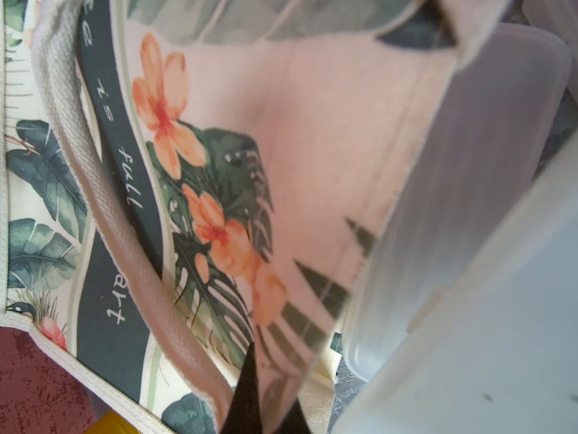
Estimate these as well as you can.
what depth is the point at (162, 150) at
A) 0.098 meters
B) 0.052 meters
A
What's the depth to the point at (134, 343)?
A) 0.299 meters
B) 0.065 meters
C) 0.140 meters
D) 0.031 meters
C
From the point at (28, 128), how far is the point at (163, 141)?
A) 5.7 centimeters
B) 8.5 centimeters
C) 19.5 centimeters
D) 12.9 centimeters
D
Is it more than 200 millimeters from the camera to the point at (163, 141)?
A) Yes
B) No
B
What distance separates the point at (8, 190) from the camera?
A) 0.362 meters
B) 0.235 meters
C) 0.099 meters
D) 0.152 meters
D
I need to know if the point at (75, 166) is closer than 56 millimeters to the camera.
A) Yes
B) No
B
